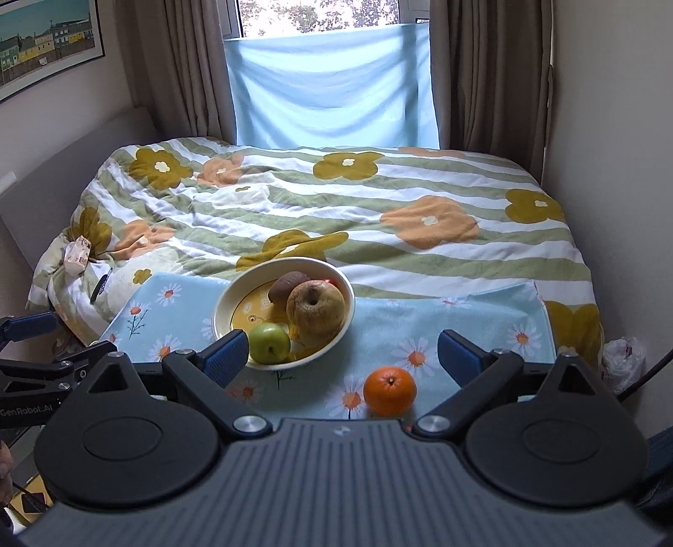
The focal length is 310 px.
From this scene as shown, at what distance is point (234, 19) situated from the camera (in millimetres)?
1270

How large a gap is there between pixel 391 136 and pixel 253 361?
1.491 m

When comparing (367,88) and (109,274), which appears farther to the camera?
(367,88)

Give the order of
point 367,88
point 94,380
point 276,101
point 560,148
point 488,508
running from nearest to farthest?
point 488,508, point 94,380, point 560,148, point 367,88, point 276,101

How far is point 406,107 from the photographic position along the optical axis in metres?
1.468

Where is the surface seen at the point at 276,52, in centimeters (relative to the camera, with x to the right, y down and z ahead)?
(-34.1, -109.8, 138.0)

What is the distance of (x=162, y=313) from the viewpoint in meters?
0.472

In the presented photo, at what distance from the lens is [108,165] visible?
1.100 meters

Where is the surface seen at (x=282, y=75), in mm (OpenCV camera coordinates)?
(-313, -989, 1459)

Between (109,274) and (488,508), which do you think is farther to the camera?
(109,274)

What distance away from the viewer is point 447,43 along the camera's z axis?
1072 millimetres

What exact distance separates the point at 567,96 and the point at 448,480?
141.0 centimetres

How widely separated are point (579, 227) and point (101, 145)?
217.3cm

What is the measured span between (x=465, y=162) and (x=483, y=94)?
0.377m

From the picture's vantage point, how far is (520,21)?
88.3 centimetres

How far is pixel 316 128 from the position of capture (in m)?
1.615

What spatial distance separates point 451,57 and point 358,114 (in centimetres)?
58.7

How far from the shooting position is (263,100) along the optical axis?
157.0cm

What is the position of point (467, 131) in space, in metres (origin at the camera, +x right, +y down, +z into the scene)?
(0.614, -0.621, 1.344)

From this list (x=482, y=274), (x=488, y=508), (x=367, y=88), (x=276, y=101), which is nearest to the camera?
(x=488, y=508)

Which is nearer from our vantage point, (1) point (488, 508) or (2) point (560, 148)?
(1) point (488, 508)

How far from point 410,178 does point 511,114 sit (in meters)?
0.674

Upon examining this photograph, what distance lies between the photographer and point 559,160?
104.6 centimetres
